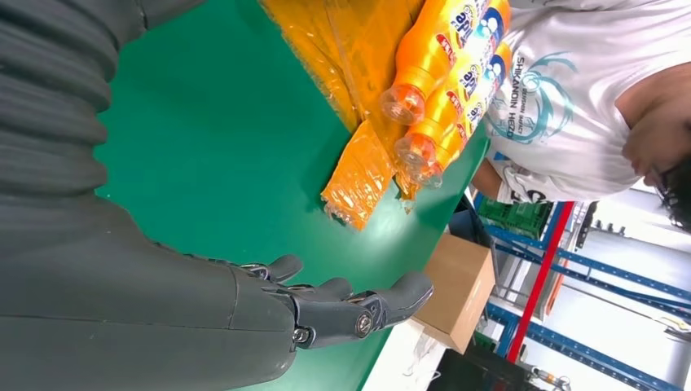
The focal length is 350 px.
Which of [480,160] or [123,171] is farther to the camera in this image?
[480,160]

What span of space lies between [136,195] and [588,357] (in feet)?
8.663

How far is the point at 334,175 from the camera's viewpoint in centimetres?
44.4

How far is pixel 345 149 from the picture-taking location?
0.451 meters

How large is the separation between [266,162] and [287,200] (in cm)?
5.8

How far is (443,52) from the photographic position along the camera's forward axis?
44.2 cm

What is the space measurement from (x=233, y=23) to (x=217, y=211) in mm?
170

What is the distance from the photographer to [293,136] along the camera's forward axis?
15.29 inches

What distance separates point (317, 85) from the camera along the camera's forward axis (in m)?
0.395

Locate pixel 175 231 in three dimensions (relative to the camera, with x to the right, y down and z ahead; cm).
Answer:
(-15.0, 2.8, 31.0)

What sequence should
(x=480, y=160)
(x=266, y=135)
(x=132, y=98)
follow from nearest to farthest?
1. (x=132, y=98)
2. (x=266, y=135)
3. (x=480, y=160)

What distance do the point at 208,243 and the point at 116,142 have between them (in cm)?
12.4

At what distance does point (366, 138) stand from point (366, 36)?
128mm

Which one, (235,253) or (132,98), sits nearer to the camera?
(132,98)

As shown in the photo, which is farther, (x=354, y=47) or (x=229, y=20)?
(x=354, y=47)

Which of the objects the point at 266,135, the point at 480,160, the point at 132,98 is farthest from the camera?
the point at 480,160

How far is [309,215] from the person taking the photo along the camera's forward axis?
1.453 feet

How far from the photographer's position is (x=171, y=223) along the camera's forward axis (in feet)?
1.001

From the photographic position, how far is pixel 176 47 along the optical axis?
0.271 meters

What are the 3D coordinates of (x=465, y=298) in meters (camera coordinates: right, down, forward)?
(0.261, 0.212, 0.752)

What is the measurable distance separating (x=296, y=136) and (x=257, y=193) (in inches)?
3.04

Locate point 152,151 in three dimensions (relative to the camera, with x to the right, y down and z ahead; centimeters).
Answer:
(-15.3, -3.8, 27.8)

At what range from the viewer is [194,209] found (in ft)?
1.045
